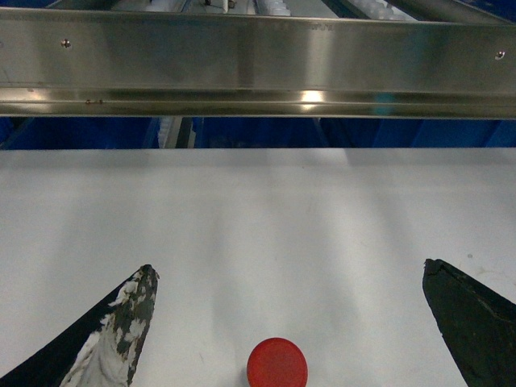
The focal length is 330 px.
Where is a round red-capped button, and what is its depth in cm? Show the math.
Pixel: (276, 363)
Opposite edges: (247, 362), (305, 362)
Span in pixels = 305 − 247 = 58 px
True span ≈ 3.6 cm
Depth = focal length × true span ÷ span in pixels = 330 × 3.6 ÷ 58 = 20.5 cm
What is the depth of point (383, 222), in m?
0.37
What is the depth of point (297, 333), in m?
0.29
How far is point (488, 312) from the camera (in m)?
0.08
